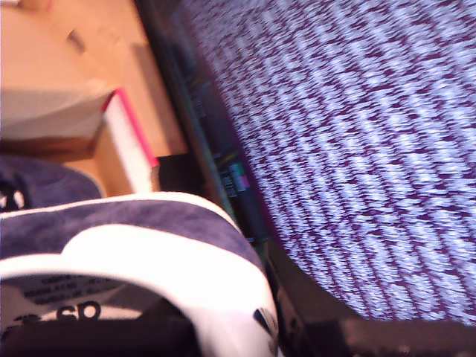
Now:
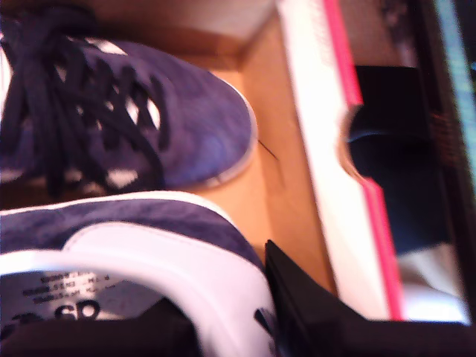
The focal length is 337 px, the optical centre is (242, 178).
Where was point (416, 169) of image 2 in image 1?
hidden
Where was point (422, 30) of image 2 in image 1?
[188, 134]
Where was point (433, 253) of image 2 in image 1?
hidden
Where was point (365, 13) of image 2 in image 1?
hidden
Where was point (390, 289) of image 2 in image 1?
hidden
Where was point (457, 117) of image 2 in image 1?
[214, 183]
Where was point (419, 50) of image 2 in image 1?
[189, 146]
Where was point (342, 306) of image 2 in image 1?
on the gripper
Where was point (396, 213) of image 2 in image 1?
hidden
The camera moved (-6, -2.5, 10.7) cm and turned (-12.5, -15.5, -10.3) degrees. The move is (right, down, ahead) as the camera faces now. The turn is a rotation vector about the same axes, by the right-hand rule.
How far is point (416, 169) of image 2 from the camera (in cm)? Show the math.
Match in image 1: hidden, so can't triangulate
Depth ≈ 33.8 cm
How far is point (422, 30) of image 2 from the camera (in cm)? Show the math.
Match in image 1: (188, 134)
Lens distortion: small
Without the rotation = (188, 134) rotated by (12.5, 15.5, 10.3) degrees = (295, 55)
Parallax in x = 295 - 422 = -127 px
Pixels from centre = 295 - 242 = 53 px
Depth = (focal length × move right - pixels from centre × move ahead) / parallax = (337 × (-6) - 53 × 10.7) / (-127) = (-2022 - 567.1) / (-127) = -2589.1 / (-127) = 20.4 cm
